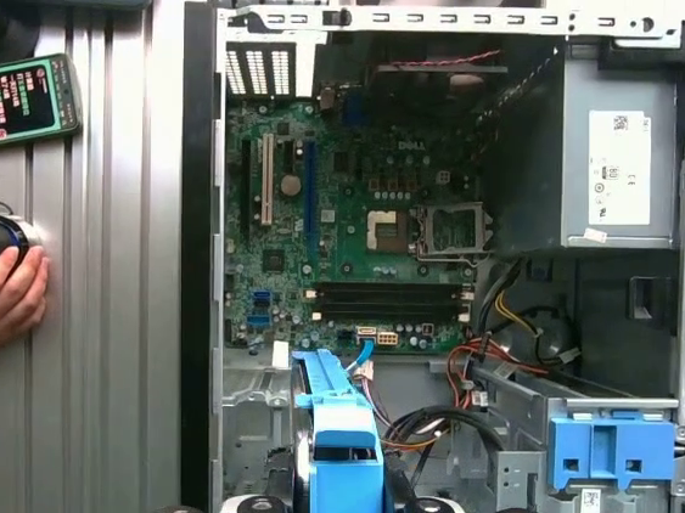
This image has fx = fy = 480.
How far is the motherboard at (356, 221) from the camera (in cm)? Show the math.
True span ≈ 22.5 cm
Edges: (356, 116), (356, 349)
Span in the image = 349 − 116 = 233 px
Distance from the camera = focal length × true span / span in the image = 480 × 22.5 / 233 = 46.4 cm
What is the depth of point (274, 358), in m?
0.416
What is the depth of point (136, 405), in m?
0.491
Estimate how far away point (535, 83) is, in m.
0.366
